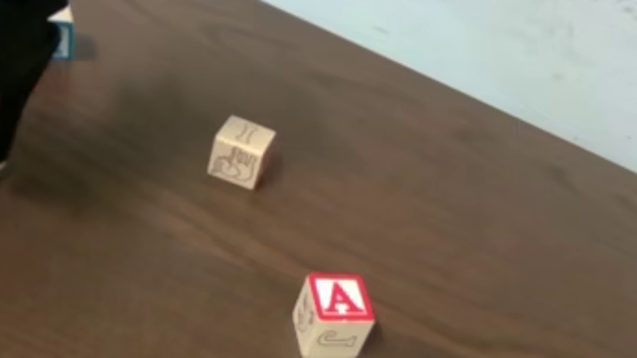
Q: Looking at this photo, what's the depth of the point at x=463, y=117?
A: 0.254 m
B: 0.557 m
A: B
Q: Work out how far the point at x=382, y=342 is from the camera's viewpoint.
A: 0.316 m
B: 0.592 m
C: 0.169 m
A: A
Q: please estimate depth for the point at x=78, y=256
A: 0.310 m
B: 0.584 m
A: A
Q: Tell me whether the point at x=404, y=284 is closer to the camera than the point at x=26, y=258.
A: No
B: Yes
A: A
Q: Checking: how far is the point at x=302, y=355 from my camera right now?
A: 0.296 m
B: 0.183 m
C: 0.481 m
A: A
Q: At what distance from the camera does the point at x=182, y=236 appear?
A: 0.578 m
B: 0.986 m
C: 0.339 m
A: C
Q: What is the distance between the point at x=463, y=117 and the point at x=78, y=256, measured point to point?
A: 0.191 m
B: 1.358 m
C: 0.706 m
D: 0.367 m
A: D
